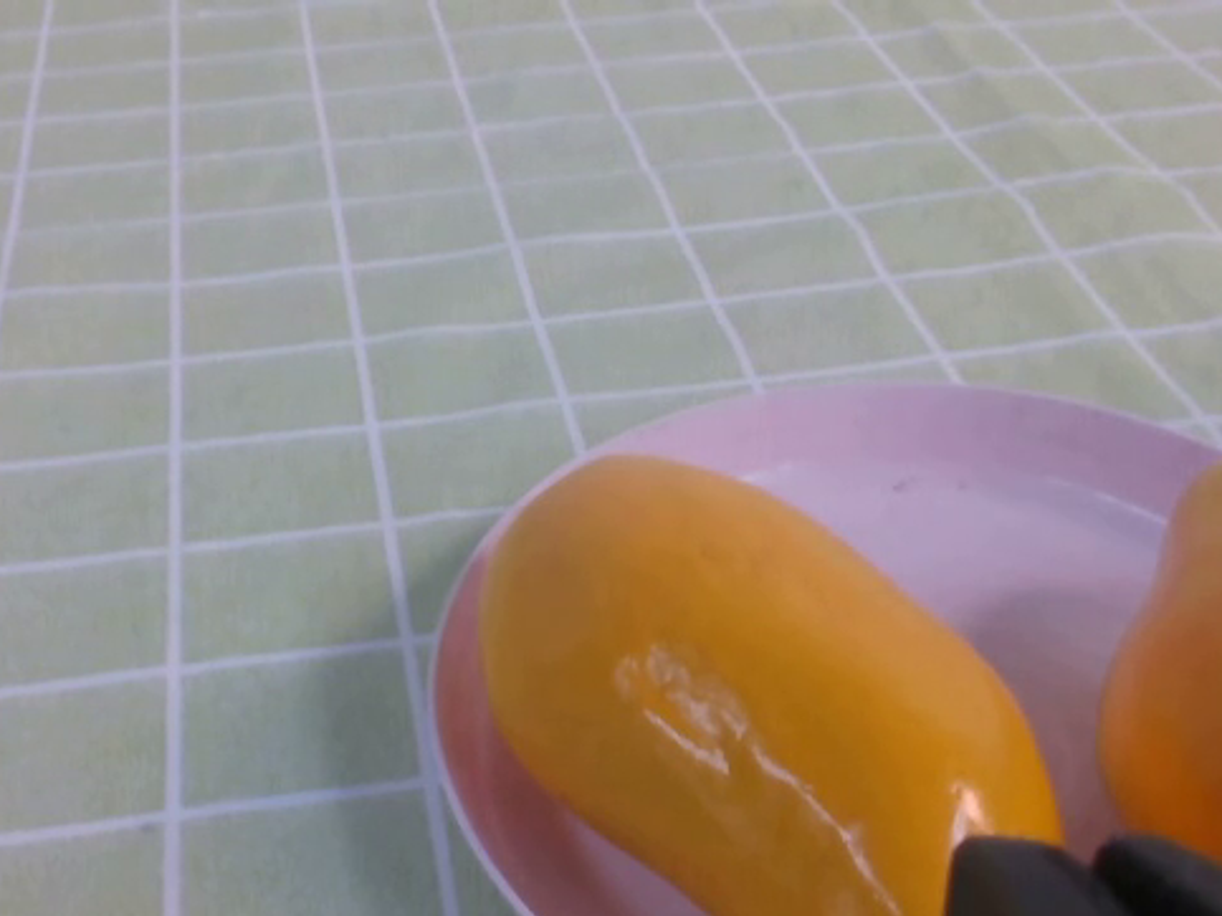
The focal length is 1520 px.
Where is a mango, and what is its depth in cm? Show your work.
Pixel: (709, 676)
Edge pixels: (648, 867), (874, 568)
Size in pixels = √((874 − 648)² + (867 − 568)²) = 375 px
Physical size ≈ 6.2 cm
Distance = focal length × physical size / size in pixels = 1520 × 6.2 / 375 = 25.1 cm
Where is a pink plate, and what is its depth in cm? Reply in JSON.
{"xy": [1013, 507], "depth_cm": 33.6}
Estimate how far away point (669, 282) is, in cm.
42.1
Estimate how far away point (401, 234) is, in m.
0.449
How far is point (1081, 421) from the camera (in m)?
0.333
